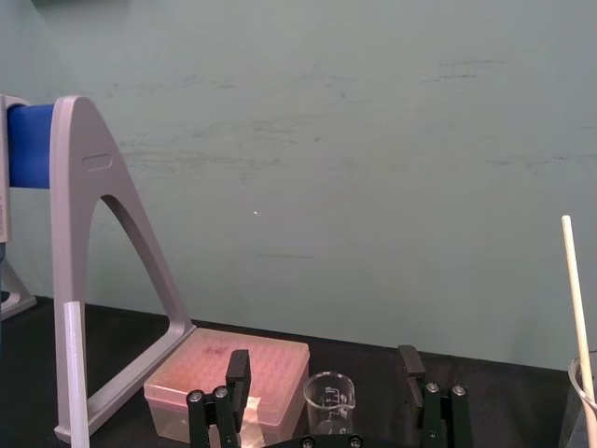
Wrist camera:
Prompt: How far into the scene is point column 116, row 431, counting from the camera? No need to be exact.
Response: 31 cm

Prompt: Quick one: point column 513, row 395 nearer the lens than point column 558, row 261? True or false?
Response: true

Prompt: Guess how far point column 226, row 28 is from the lens. No need to be exact.
Response: 61 cm

